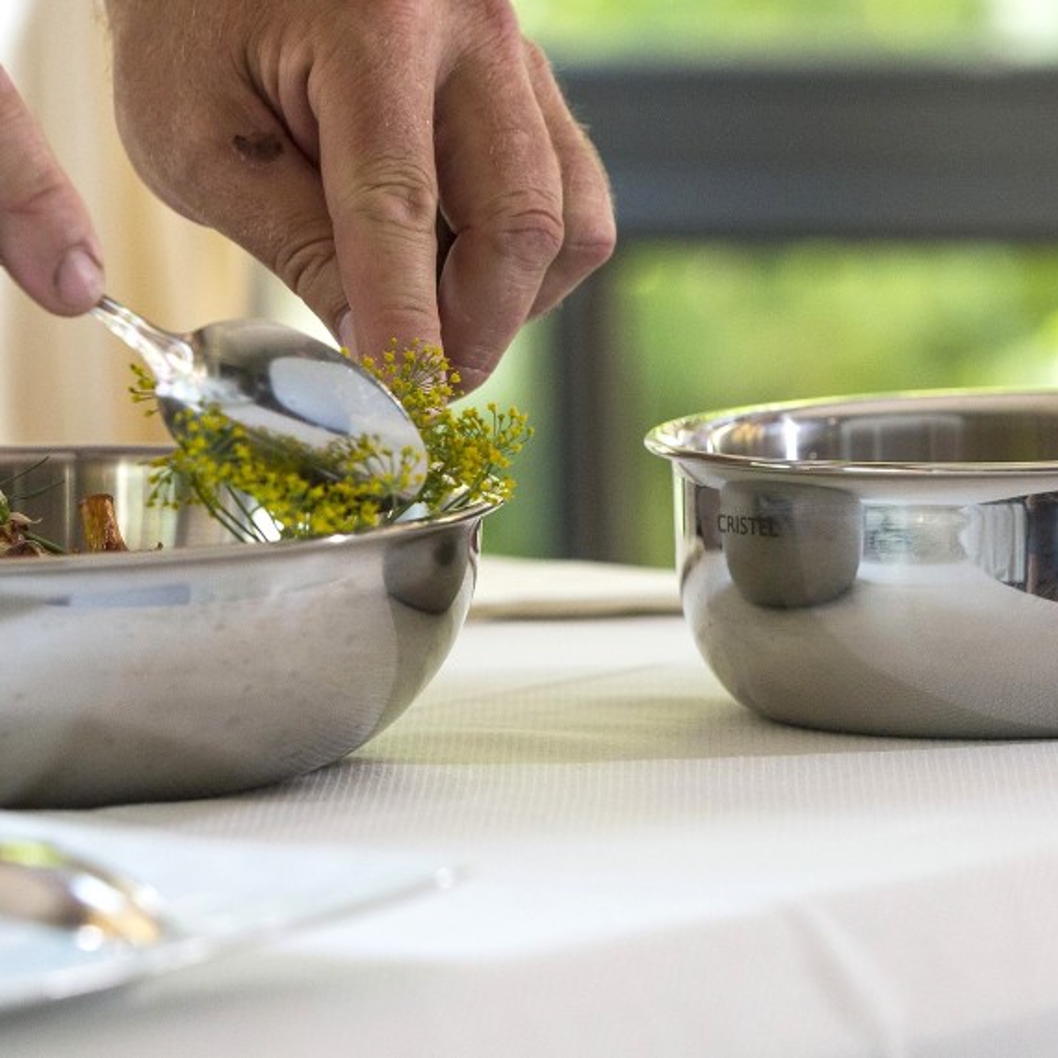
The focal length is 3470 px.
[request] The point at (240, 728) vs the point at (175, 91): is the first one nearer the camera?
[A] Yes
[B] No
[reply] A
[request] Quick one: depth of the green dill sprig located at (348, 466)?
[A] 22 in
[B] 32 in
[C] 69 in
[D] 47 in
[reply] B
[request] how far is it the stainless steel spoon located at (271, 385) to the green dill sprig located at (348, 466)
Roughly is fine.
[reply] 1 in.
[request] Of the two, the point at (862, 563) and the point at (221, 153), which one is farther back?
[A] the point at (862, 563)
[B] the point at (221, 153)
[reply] B
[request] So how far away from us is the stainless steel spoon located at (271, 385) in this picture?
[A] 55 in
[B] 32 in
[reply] B
